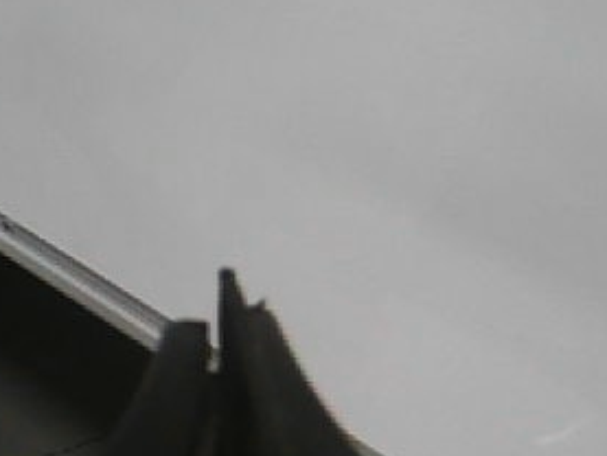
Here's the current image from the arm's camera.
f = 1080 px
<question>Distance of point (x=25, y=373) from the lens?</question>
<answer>128.1 cm</answer>
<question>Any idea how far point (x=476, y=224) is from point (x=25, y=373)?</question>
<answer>96.3 cm</answer>
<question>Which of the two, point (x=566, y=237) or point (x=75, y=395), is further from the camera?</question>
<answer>point (x=75, y=395)</answer>
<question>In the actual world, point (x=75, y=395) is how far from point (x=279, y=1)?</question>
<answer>92.2 cm</answer>
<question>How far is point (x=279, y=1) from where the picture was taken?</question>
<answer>43.4 cm</answer>
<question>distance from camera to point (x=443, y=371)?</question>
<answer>44.4 cm</answer>
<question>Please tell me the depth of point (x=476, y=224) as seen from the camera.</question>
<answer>42.0 cm</answer>
